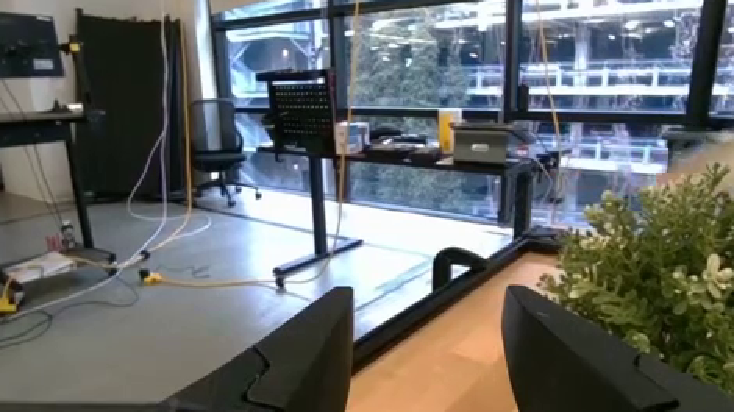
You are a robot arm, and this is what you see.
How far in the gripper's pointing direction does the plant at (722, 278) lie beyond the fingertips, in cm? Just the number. 11.1
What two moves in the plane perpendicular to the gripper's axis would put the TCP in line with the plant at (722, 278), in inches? right: 5.7, down: 1.9
